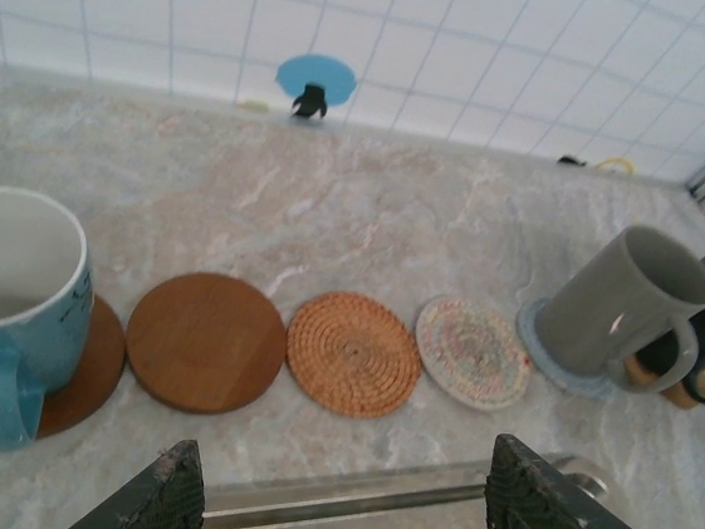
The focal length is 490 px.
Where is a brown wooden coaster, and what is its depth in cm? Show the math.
Location: (205, 341)
Edge pixels: (126, 343), (285, 343)
Size in the image = 285 - 126 = 159 px
Actual size ~ 10.7 cm
Depth = focal length * actual size / size in the image = 490 * 10.7 / 159 = 33.0 cm
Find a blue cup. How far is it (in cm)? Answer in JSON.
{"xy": [1, 304], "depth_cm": 28.2}
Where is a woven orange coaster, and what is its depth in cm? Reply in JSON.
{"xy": [353, 353], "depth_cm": 37.9}
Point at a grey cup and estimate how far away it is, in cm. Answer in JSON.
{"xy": [623, 304], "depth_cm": 36.5}
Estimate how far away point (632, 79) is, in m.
0.606
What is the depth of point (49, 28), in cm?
46.3
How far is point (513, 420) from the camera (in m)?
0.391
